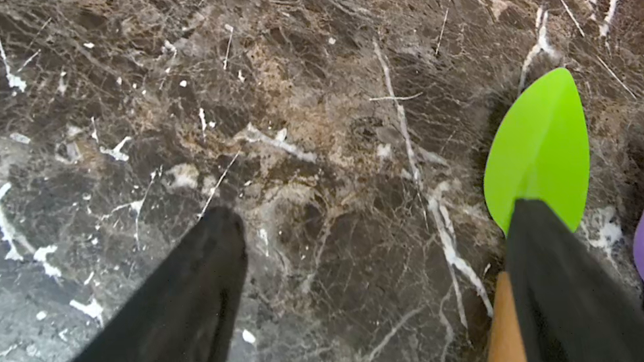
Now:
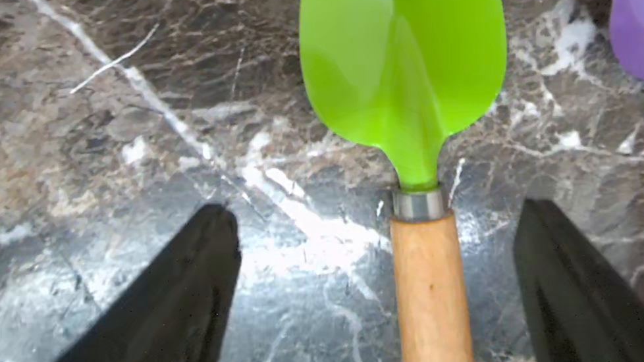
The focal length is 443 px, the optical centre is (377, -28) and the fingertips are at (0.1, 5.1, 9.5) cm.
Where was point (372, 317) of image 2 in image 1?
[460, 337]
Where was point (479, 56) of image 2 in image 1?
[568, 209]
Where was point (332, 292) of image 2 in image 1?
[445, 305]
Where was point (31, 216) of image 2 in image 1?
[319, 151]
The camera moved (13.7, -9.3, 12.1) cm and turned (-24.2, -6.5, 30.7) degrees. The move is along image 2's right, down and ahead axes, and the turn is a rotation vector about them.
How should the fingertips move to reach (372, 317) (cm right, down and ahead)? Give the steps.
In image 1: (460, 337)
Lens distortion: small
Without the rotation = (460, 337) rotated by (24.2, 6.5, -30.7) degrees = (598, 22)
Parallax in y = 22 − 317 = -295 px
Pixels from centre = 22 − (-28) = 50 px
Depth = (focal length × move down − pixels from centre × move ahead) ÷ parallax = (443 × (-9.3) − 50 × 12.1) ÷ (-295) = (-4119.9 − 605) ÷ (-295) = -4724.9 ÷ (-295) = 16.0 cm
Right of the camera ≈ -0.2 cm
Down from the camera ≈ 11.6 cm
From the fingertips = (right, down, depth) − fingertips = (-0.2, 11.6, 16.0) − (0.1, 5.1, 9.5) = (-0.3, 6.5, 6.5) cm
Between the fingers? no
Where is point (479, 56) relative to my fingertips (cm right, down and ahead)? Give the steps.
In image 1: (568, 209)
Lens distortion: small
Without the rotation = (568, 209) rotated by (24.2, 6.5, -30.7) degrees = (659, -119)
Parallax in x = 659 − 479 = 180 px
Pixels from centre = 659 − 377 = 282 px
Depth = (focal length × move right − pixels from centre × move ahead) ÷ parallax = (443 × 13.7 − 282 × 12.1) ÷ 180 = (6069.1 − 3412.2) ÷ 180 = 2656.9 ÷ 180 = 14.8 cm
Right of the camera ≈ 3.4 cm
Down from the camera ≈ 2.6 cm
From the fingertips = (right, down, depth) − fingertips = (3.4, 2.6, 14.8) − (0.1, 5.1, 9.5) = (3.3, -2.5, 5.3) cm
Between the fingers? no
